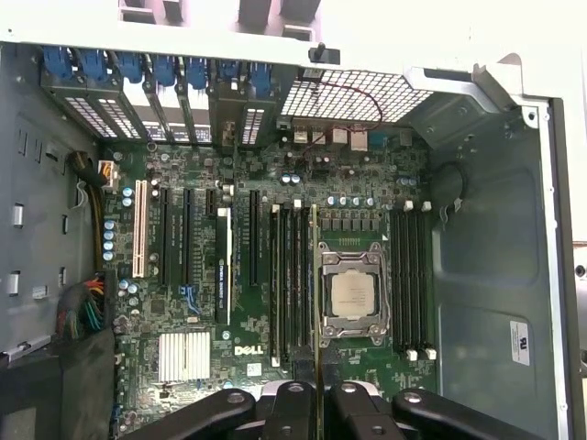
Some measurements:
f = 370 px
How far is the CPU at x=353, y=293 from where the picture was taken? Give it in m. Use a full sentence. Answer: From where the picture was taken, the CPU at x=353, y=293 is about 0.354 m away.
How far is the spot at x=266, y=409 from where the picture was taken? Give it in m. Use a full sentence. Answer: From where the picture was taken, the spot at x=266, y=409 is about 0.108 m away.
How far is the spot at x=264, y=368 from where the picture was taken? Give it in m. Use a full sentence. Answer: From where the picture was taken, the spot at x=264, y=368 is about 0.340 m away.
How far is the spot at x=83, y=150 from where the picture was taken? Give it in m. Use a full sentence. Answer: From where the picture was taken, the spot at x=83, y=150 is about 0.296 m away.
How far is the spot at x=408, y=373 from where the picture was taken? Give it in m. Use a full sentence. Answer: From where the picture was taken, the spot at x=408, y=373 is about 0.364 m away.
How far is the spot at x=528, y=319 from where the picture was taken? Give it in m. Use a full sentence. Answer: From where the picture was taken, the spot at x=528, y=319 is about 0.259 m away.
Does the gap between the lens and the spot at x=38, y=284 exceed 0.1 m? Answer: Yes
